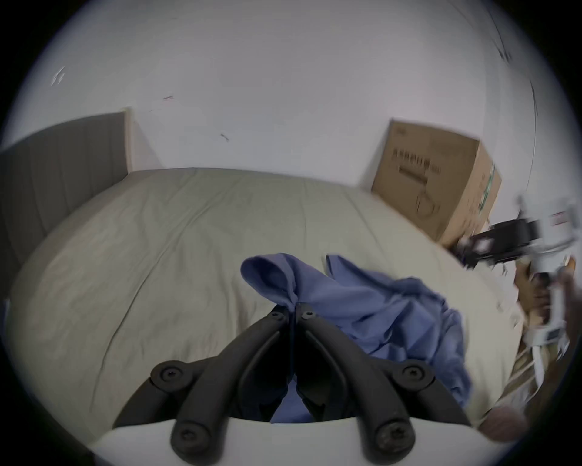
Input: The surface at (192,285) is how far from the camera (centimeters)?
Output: Approximately 22.3 cm
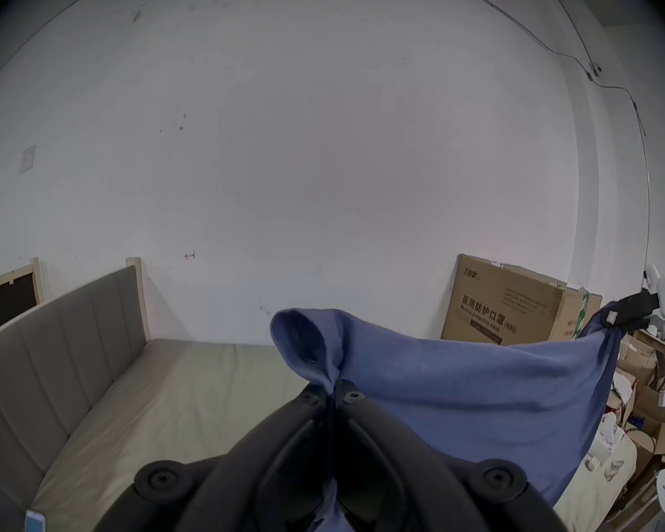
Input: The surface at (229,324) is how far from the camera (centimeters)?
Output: Approximately 97.3 cm
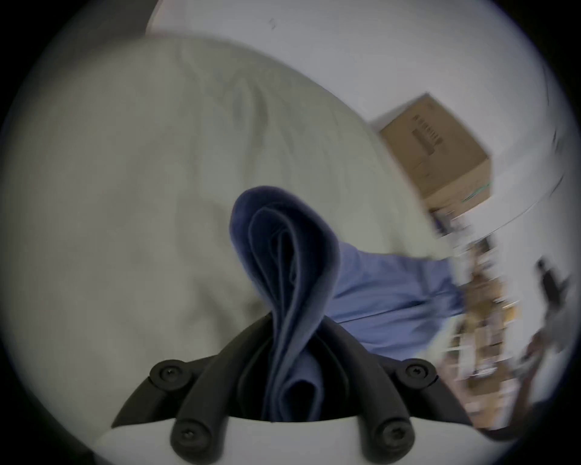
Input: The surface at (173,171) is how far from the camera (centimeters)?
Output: Approximately 12.1 cm
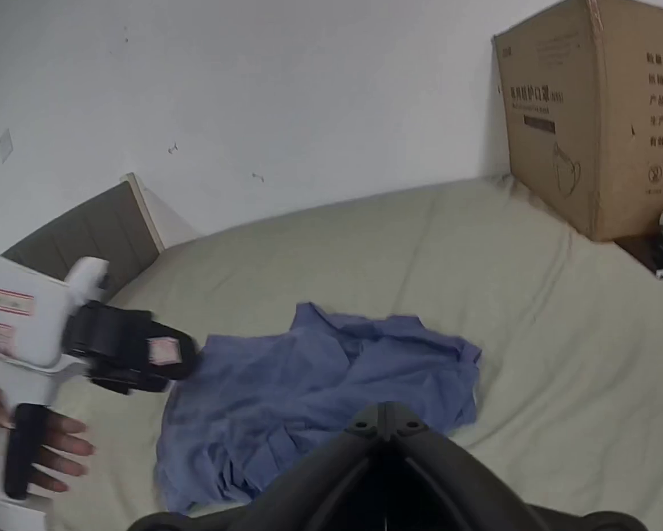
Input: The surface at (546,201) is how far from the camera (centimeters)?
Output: Approximately 73.6 cm
